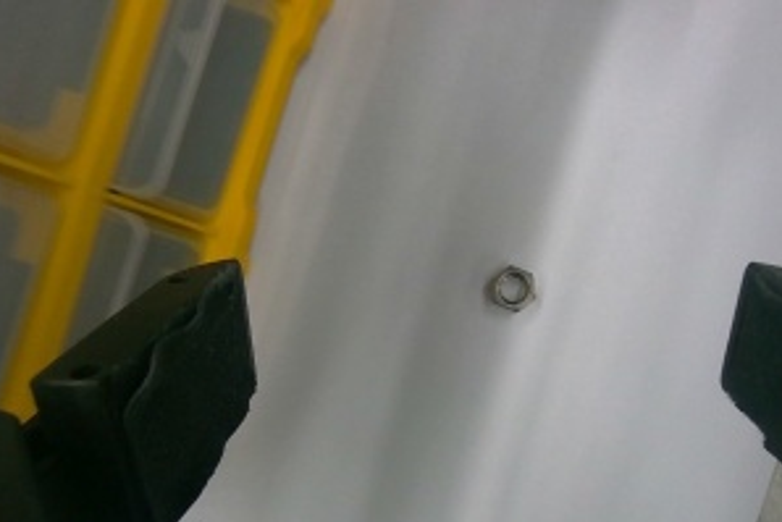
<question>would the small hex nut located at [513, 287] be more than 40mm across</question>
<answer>No</answer>
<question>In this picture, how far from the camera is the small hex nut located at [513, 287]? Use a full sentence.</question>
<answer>The small hex nut located at [513, 287] has a depth from the camera of 29.0cm.</answer>
